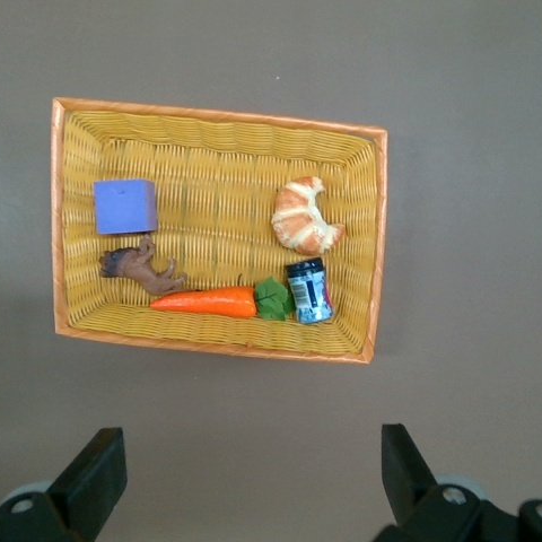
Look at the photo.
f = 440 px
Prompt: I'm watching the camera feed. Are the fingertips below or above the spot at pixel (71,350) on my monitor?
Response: below

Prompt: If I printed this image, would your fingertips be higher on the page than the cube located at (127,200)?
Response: no

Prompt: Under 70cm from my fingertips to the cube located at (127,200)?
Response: yes

